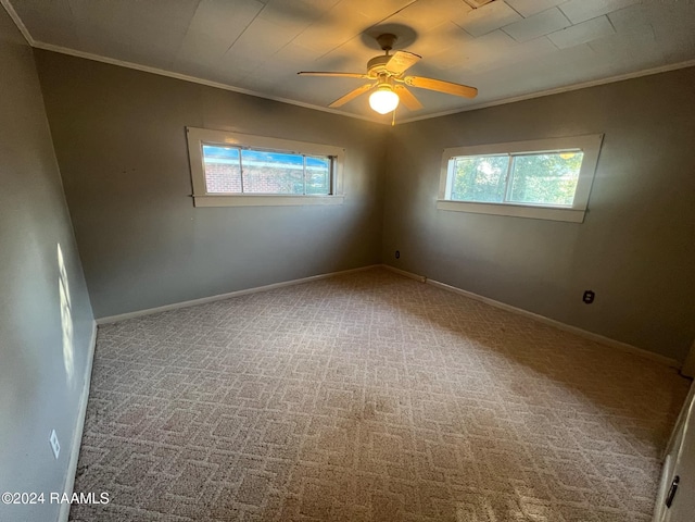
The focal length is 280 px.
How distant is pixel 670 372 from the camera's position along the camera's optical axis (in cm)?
237

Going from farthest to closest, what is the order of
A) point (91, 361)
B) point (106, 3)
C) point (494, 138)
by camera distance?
point (494, 138), point (91, 361), point (106, 3)

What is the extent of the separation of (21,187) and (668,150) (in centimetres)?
449

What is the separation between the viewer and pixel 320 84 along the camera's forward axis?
113 inches

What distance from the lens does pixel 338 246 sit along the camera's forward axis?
179 inches

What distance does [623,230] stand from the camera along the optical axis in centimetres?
261

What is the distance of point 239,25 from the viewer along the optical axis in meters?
1.87

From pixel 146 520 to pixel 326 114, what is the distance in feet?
13.7

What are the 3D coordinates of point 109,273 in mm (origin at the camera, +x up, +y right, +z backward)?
(-125, -2392, -2801)

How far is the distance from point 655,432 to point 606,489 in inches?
28.2

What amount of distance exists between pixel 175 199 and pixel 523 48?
343 cm

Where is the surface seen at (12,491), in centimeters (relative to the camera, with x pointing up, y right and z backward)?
(-73, -106, -88)

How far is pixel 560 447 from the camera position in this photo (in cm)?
166

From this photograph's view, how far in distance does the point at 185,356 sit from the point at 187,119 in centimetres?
240

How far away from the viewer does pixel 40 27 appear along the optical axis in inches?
77.3

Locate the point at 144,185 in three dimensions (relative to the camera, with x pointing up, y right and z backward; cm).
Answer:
(77, -206, -284)

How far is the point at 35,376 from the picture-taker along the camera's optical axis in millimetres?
1196

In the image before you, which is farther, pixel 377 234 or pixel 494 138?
pixel 377 234

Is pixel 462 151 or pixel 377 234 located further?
pixel 377 234

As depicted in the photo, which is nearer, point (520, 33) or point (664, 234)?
point (520, 33)

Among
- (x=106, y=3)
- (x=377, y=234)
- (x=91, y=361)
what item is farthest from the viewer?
(x=377, y=234)

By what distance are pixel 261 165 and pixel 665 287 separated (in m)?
4.30

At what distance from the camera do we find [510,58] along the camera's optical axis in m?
2.20
